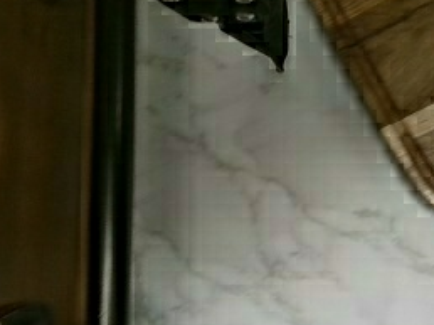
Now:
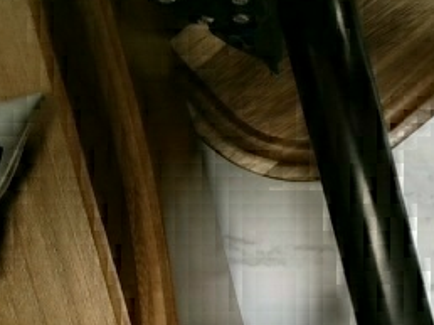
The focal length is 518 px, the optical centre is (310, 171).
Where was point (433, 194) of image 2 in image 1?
out of view
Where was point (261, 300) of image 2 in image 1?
[421, 297]
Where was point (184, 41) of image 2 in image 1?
[416, 118]
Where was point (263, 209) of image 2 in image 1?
out of view
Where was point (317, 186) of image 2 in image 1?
out of view
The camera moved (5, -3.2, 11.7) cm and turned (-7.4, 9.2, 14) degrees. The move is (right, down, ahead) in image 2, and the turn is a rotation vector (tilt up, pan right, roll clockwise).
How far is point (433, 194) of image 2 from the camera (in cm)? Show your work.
In image 1: out of view, so can't triangulate
Estimated depth ~ 22.7 cm
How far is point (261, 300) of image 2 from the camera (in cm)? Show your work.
In image 1: (421, 297)
Lens distortion: small
Corrected for the turn = (421, 297) rotated by (7.4, -9.2, -14) degrees = (353, 207)
Parallax in y = 207 - 300 = -93 px
Pixels from centre = 207 - 171 = 36 px
Depth = (focal length * move down - pixels from centre * move ahead) / parallax = (518 * (-3.2) - 36 * 11.7) / (-93) = (-1657.6 - 421.2) / (-93) = -2078.8 / (-93) = 22.4 cm
